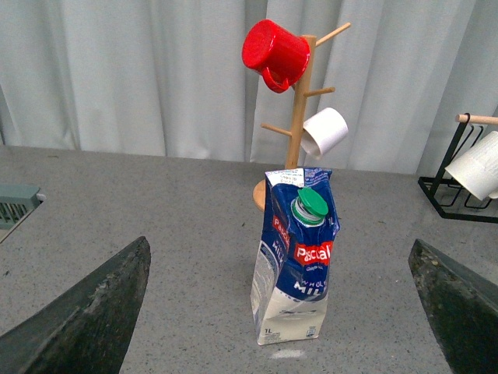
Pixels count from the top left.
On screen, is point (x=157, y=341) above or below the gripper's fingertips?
below

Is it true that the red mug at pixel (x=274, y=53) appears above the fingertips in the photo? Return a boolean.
true

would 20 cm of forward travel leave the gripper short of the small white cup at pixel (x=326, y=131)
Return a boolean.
true

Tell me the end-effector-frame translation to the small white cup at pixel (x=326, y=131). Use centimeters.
12.0 cm to the right; 10.4 cm down; 41.8 cm forward

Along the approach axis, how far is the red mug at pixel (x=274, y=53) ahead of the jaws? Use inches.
13.9 in

